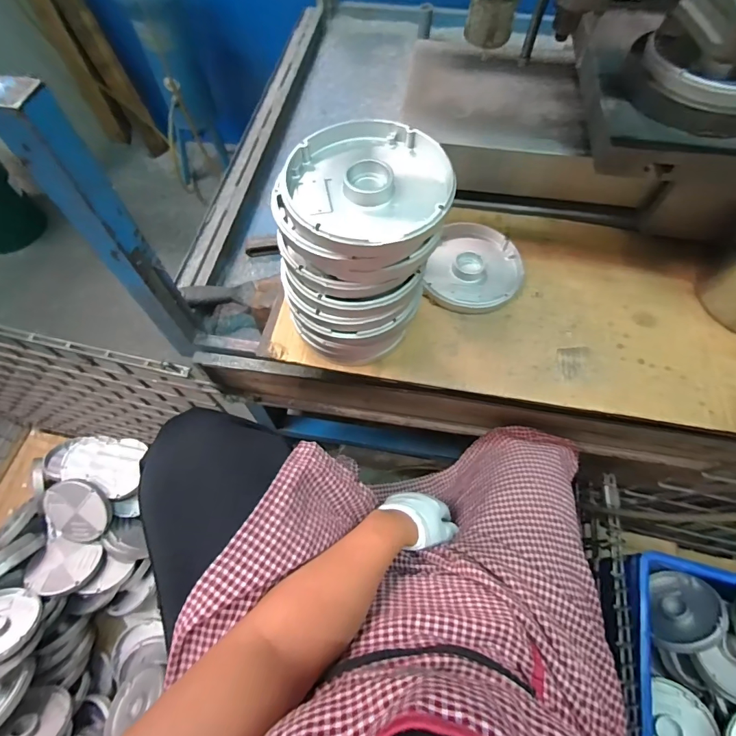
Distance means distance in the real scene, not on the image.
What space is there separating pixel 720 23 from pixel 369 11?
1.179 meters

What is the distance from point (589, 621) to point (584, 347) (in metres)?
0.314

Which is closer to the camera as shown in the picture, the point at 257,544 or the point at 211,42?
the point at 257,544

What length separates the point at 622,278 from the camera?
56.8 centimetres

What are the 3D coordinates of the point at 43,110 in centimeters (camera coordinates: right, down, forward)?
(-27.0, -21.4, 34.7)

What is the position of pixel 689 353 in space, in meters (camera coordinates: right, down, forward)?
(0.399, -0.017, 0.516)

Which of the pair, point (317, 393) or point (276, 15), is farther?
point (276, 15)

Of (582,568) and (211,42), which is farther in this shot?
(211,42)

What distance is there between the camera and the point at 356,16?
3.707ft

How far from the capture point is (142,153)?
1868 millimetres

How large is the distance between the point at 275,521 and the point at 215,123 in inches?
66.21

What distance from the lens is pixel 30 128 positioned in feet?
1.097

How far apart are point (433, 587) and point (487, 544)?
0.090 metres

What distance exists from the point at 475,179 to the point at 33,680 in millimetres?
1195

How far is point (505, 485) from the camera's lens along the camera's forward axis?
57.8 centimetres

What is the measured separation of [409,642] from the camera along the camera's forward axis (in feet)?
1.250

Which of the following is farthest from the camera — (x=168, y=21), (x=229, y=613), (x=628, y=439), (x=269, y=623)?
(x=168, y=21)

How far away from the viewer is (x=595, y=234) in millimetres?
601

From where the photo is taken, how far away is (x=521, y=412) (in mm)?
701

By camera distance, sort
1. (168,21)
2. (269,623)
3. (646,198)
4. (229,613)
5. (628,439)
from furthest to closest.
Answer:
(168,21) → (628,439) → (646,198) → (229,613) → (269,623)

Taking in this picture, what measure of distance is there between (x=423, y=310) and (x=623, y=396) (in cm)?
26.0

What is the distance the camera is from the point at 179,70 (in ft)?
4.647

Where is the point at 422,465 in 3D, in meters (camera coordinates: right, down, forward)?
(0.150, 0.268, 1.144)
